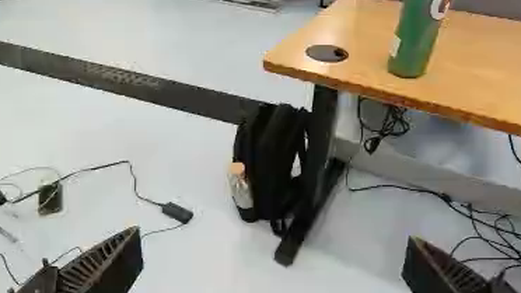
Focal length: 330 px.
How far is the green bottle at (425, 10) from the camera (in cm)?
55.8
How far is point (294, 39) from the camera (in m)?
0.767
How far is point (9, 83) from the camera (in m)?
1.937
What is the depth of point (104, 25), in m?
2.680
